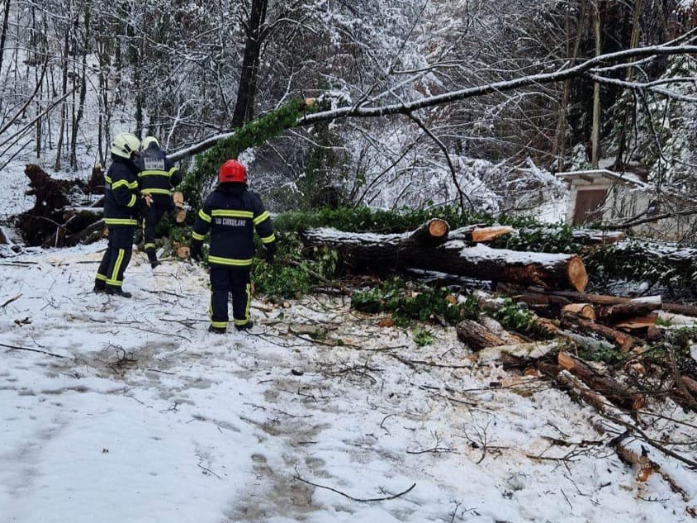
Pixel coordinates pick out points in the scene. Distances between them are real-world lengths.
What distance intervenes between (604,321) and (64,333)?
535 centimetres

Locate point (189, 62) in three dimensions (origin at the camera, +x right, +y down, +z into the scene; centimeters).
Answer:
(-386, -482, 1116)

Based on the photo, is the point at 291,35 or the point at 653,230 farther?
the point at 291,35

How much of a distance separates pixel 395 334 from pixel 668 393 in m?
2.45

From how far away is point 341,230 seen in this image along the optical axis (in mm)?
7502

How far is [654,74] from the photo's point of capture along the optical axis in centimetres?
1899

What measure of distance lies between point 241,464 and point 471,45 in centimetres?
1062

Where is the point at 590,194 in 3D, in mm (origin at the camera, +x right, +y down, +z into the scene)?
(7283, -2032, 15056)

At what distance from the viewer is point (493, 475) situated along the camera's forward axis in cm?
282

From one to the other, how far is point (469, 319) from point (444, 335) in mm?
396

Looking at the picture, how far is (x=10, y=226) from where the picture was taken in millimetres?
9923

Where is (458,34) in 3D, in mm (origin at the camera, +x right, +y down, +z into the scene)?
(2335, -4876, 10391)

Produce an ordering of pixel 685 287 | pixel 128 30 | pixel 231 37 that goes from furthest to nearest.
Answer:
pixel 128 30, pixel 231 37, pixel 685 287

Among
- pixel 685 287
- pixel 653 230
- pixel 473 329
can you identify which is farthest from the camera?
pixel 653 230

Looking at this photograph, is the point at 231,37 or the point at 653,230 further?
the point at 231,37

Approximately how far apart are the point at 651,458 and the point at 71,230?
10.2 meters

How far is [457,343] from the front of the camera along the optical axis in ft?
16.5

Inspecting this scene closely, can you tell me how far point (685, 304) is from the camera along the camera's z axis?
582cm

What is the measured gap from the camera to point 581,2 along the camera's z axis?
1897 cm

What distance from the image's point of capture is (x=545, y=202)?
12534 mm

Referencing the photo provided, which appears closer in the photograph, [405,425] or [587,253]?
[405,425]

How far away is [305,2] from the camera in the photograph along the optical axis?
10698mm

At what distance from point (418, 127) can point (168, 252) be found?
731cm
